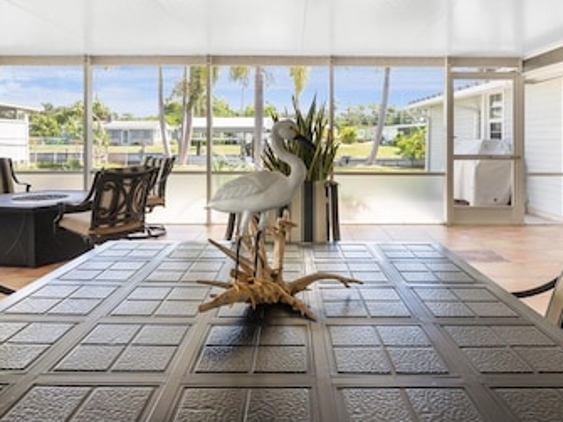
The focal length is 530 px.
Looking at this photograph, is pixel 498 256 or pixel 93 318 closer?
pixel 93 318

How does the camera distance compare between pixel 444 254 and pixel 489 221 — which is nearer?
pixel 444 254

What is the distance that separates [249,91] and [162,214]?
90.2 inches

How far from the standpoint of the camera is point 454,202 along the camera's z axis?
26.6 ft

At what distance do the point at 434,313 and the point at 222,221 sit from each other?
21.3ft

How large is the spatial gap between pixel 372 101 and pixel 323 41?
167 cm

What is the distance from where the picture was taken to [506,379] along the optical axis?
1094mm

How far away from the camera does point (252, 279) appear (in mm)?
1561

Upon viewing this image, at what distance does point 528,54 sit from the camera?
749cm

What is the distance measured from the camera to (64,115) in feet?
26.3

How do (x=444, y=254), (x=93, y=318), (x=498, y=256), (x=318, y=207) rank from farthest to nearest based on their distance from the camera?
(x=498, y=256)
(x=318, y=207)
(x=444, y=254)
(x=93, y=318)

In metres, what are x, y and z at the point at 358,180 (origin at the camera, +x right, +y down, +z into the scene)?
(1.19, -0.48, 8.15)

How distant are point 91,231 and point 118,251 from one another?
277 cm

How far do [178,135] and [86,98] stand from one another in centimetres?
145

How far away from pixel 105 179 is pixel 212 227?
110 inches

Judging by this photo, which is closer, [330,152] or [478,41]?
[330,152]

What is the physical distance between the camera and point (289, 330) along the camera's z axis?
1.39 metres

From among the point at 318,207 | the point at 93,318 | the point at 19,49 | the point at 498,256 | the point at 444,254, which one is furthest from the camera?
the point at 19,49

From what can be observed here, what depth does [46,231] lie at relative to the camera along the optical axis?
5.31 meters

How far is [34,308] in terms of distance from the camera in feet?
5.14

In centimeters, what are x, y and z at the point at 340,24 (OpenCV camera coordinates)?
(65, -205, 566)

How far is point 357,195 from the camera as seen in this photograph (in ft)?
26.8

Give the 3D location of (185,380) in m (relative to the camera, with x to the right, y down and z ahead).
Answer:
(-0.19, 0.33, 1.10)
